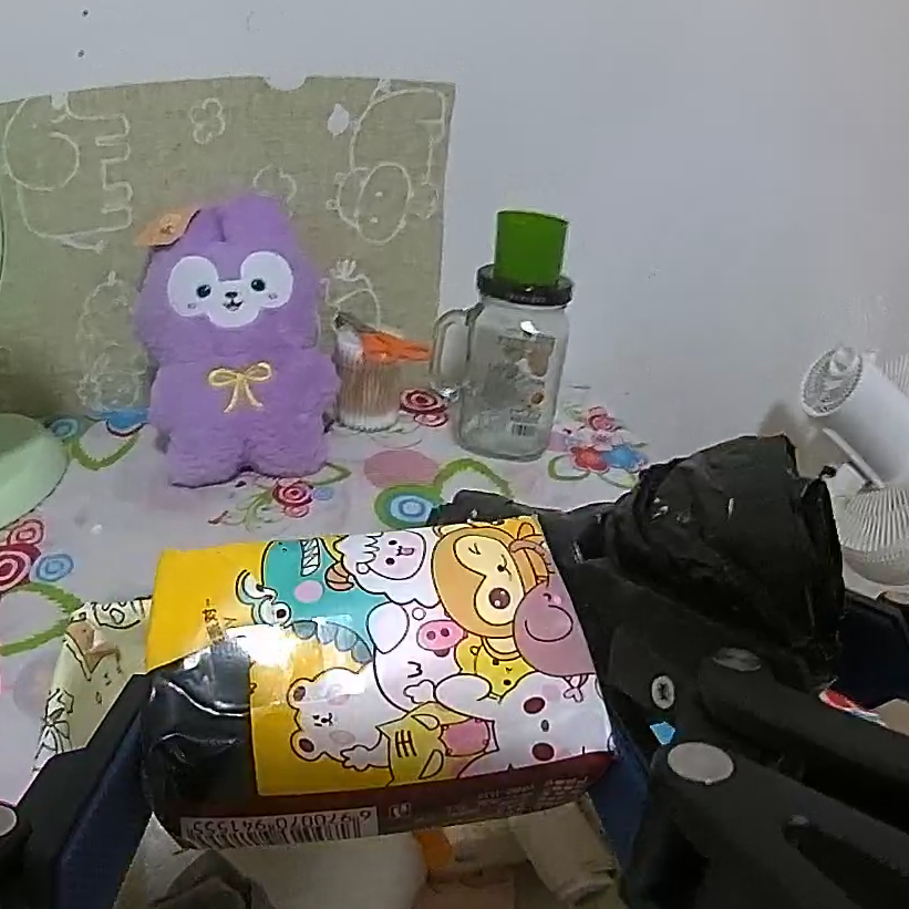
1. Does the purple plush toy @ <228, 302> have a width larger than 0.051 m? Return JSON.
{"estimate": true}
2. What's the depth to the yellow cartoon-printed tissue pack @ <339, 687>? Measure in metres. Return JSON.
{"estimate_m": 0.103}
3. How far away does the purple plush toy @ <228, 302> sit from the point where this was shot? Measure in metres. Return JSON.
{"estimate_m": 0.460}
